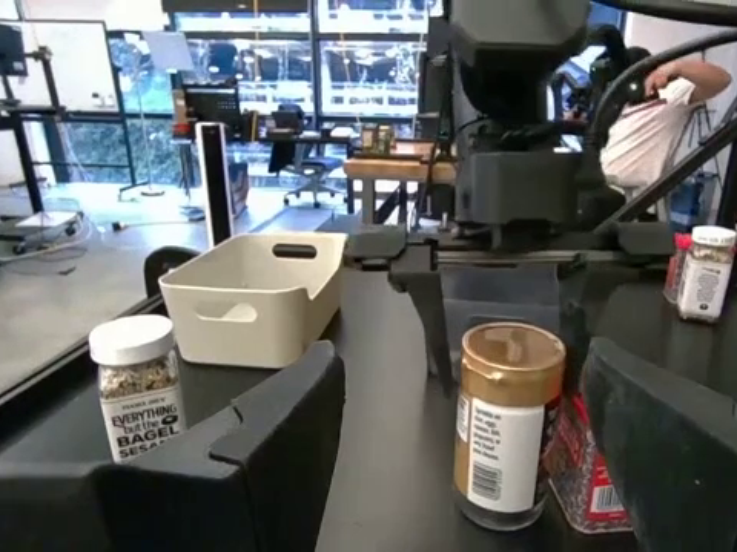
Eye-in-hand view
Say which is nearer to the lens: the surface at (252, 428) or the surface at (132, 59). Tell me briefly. The surface at (252, 428) is closest.
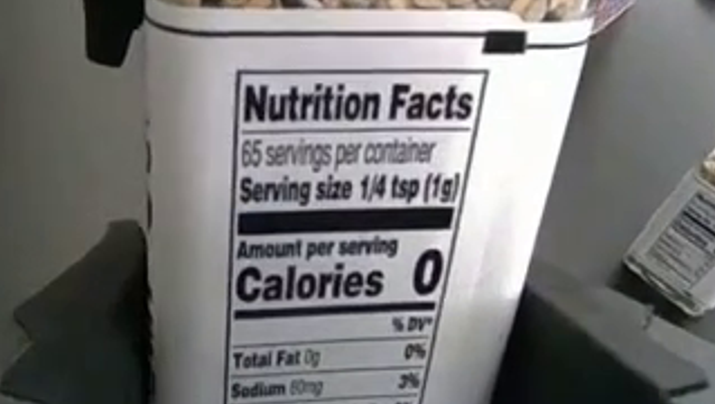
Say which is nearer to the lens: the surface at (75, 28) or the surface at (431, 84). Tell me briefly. The surface at (431, 84) is closest.
